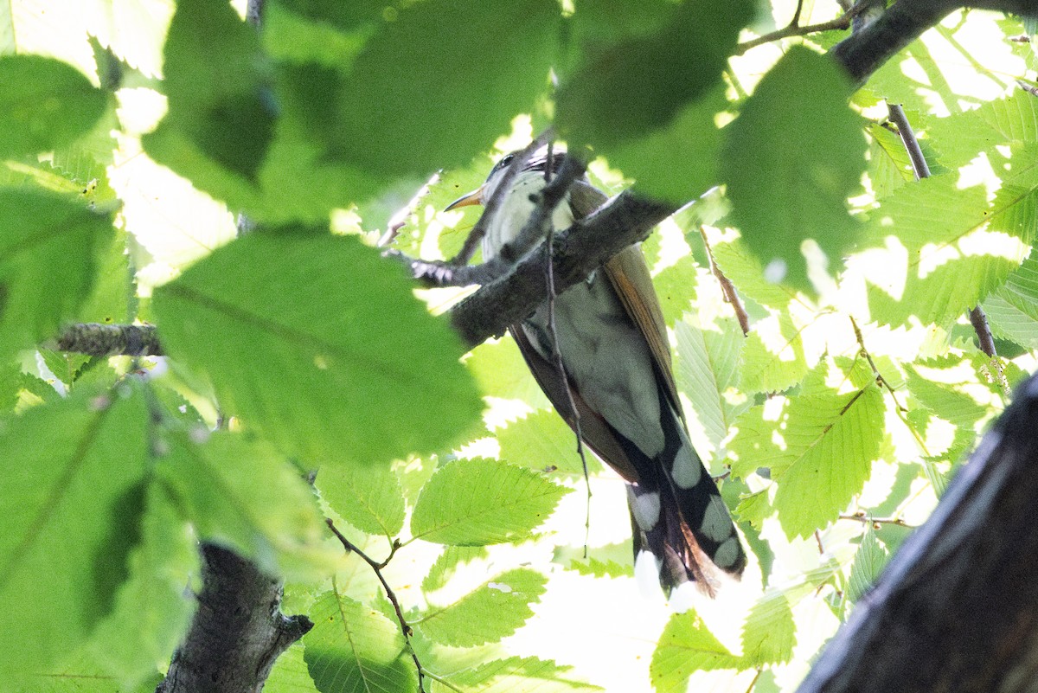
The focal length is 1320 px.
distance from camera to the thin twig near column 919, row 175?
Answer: 72.2 centimetres
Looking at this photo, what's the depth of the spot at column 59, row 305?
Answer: 37.9 centimetres
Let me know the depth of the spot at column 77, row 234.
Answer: 38.0 centimetres
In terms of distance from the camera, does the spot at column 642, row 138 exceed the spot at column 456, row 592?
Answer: no
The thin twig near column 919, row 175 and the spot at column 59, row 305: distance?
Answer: 49.8 centimetres
